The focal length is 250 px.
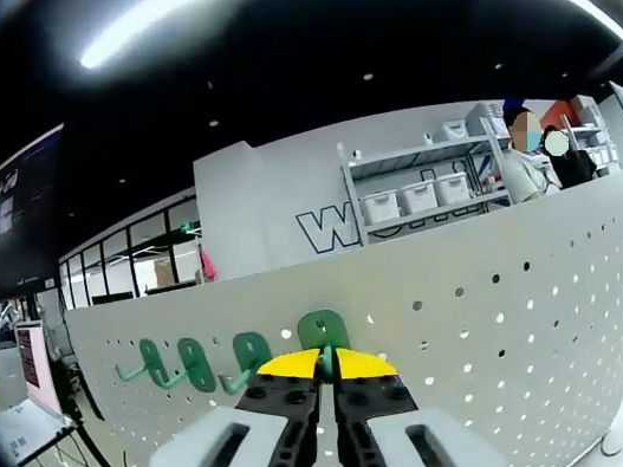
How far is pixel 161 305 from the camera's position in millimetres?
157

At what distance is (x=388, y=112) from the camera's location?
8.789 ft

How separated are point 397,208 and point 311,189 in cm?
105.5

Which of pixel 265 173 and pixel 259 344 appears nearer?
pixel 259 344

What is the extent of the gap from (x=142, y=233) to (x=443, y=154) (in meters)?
4.700

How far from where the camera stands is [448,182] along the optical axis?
6.468 ft

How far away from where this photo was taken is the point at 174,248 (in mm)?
3574

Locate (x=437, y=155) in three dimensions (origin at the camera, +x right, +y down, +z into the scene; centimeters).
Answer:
(131.4, -81.9, 228.7)

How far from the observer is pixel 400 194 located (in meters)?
2.073

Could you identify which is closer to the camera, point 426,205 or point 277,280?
point 277,280

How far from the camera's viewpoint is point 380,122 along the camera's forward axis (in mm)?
2672

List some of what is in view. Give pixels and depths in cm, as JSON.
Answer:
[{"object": "shelves", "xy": [434, 213], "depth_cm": 197.6}, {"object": "white pegboard", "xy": [498, 320], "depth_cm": 11.3}]

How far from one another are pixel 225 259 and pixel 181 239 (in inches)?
54.14

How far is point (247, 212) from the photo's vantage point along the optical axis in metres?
2.762

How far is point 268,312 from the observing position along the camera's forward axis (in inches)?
5.52

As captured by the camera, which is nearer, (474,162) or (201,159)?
(474,162)

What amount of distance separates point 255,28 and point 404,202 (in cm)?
193.2

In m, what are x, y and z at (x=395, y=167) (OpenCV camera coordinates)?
(0.851, -0.677, 2.388)
